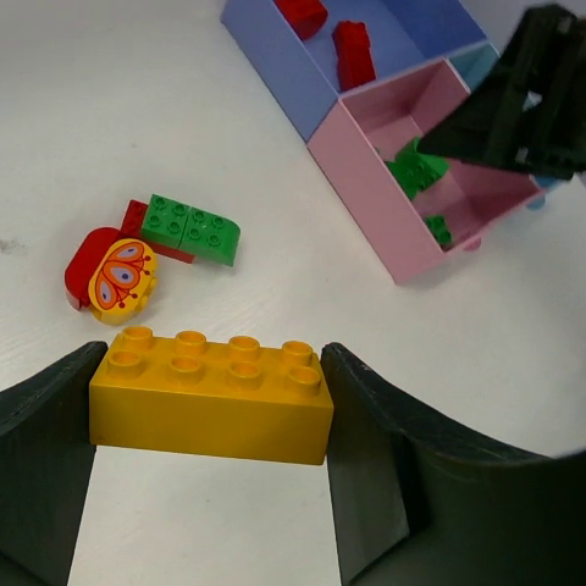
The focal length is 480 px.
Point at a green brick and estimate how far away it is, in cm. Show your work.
Position in the image: (166, 216)
Edge pixels: (158, 242), (172, 200)
Apparent size = √((172 − 158)² + (242 − 200)²) = 44 px
Physical size ≈ 3.4 cm
Distance from the camera = focal length × physical size / apparent size = 480 × 3.4 / 44 = 37.1 cm
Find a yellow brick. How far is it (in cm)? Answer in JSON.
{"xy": [186, 393], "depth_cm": 11.9}
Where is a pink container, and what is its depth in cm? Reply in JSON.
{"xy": [379, 116], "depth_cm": 50.3}
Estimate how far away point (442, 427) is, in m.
0.08
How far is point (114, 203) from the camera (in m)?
0.40
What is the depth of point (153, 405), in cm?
12.0
